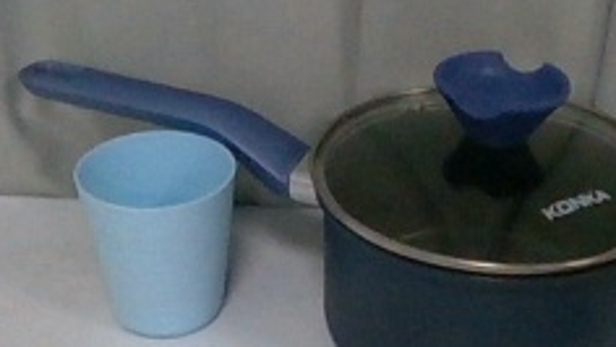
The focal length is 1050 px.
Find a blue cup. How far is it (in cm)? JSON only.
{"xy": [173, 293], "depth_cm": 51.1}
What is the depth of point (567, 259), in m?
0.44
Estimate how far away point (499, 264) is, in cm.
43.3
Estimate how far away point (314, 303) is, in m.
0.56
